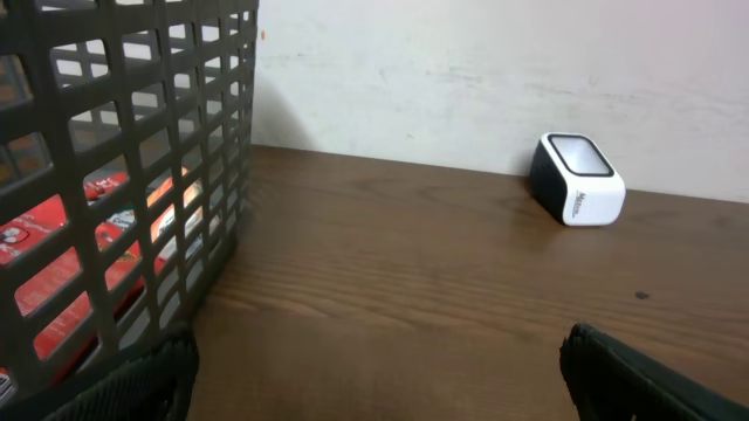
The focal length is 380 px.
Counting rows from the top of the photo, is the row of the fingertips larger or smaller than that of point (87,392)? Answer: Smaller.
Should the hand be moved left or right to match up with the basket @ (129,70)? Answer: Left.
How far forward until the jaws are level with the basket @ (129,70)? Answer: 10.5 cm.
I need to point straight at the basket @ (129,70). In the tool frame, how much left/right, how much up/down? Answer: 10.9 cm to the left and 5.5 cm up.
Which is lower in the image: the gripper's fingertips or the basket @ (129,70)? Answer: The gripper's fingertips.
